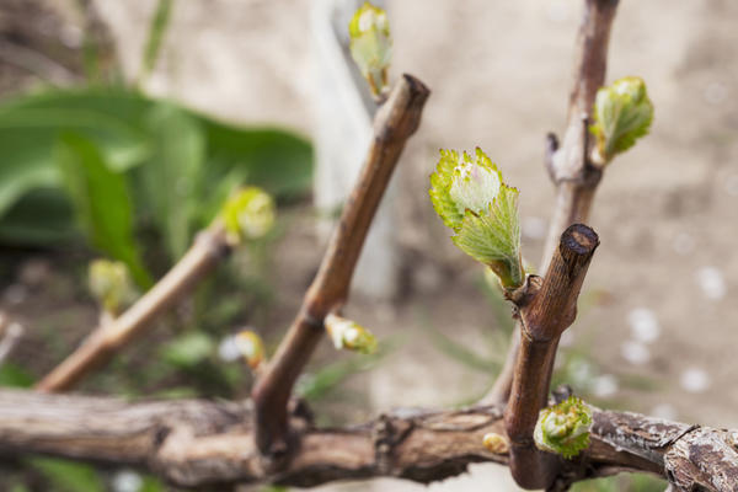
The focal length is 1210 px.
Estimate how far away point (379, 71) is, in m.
0.259
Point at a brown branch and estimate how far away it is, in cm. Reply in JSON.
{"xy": [337, 263], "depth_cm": 28.3}
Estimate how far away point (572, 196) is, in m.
0.268
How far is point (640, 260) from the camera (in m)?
0.703
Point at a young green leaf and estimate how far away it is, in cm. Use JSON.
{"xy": [101, 202], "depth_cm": 54.2}
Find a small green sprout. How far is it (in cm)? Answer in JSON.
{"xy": [480, 212], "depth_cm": 22.1}
